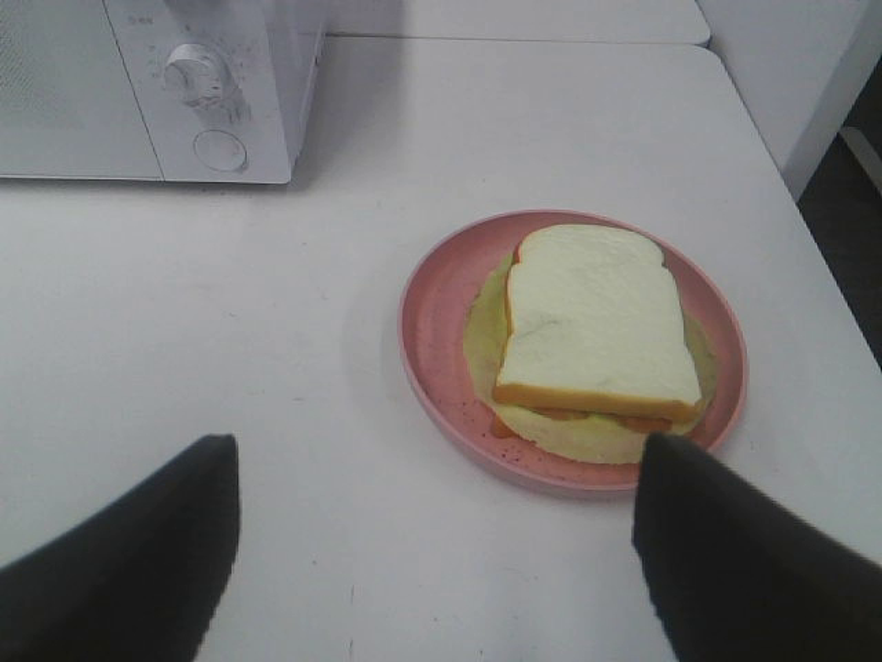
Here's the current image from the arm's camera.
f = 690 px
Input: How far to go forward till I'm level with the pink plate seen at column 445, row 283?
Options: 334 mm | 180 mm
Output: 334 mm
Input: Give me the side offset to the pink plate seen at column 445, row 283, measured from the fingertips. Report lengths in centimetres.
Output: right by 1.0 cm
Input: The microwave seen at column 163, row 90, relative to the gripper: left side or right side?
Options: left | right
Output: left
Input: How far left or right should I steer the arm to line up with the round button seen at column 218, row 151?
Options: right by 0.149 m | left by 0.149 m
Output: left by 0.149 m
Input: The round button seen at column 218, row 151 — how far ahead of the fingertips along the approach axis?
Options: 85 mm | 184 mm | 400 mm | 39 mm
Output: 400 mm
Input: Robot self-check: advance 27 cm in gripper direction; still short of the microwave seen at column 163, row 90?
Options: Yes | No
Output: Yes
